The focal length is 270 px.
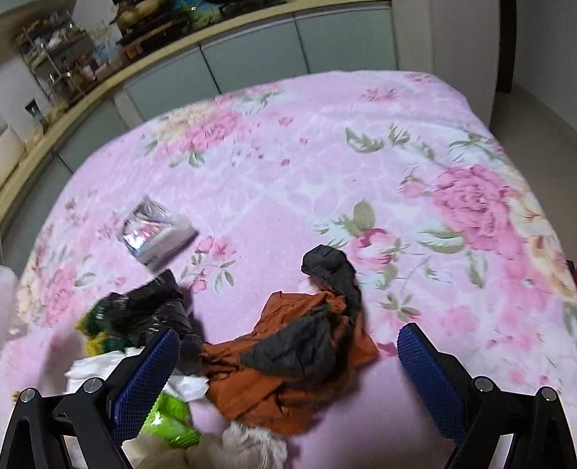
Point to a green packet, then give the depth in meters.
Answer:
(167, 419), 0.109 meters

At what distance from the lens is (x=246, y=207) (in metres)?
0.219

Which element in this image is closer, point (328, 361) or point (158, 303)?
point (328, 361)

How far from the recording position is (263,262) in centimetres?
18.2

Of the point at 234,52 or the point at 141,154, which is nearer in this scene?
the point at 141,154

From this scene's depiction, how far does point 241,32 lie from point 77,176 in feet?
2.613

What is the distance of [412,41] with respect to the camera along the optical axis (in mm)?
728

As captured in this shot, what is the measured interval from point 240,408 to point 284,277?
8.9cm

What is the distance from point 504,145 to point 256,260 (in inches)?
63.79

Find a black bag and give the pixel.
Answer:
(150, 308)

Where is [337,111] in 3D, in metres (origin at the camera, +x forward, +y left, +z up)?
(0.273, -0.052, 0.135)

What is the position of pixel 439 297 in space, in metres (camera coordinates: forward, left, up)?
(0.135, -0.086, -0.035)

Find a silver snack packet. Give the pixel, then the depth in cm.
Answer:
[153,232], 19.0 cm

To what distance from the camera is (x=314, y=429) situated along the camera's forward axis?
111 mm

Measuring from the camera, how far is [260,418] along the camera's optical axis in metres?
0.096

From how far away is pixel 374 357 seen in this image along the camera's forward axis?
11.7cm

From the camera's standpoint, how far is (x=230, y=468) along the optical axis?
0.270 feet

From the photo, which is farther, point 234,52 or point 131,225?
point 234,52

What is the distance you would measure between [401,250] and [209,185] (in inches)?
7.12

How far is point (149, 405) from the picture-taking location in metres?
0.072
